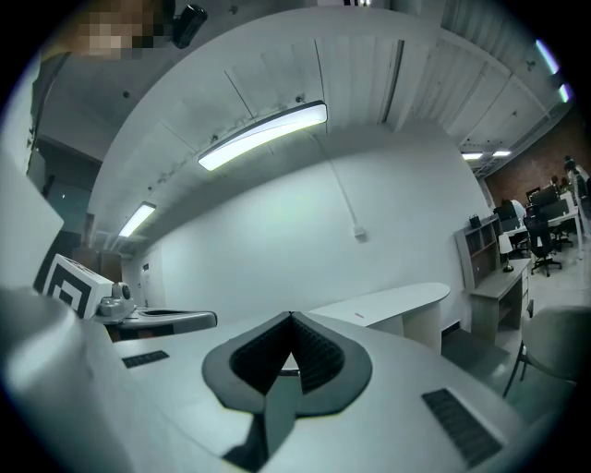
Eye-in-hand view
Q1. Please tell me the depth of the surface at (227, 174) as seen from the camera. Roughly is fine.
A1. 170 cm

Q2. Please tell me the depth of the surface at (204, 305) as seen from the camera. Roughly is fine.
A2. 152 cm

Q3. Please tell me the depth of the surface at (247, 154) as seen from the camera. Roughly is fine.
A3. 150 cm

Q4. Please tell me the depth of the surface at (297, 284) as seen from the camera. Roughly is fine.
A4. 130 cm

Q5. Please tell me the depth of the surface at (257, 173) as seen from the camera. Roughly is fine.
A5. 158 cm

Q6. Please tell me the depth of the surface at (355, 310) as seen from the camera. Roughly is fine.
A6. 87 cm

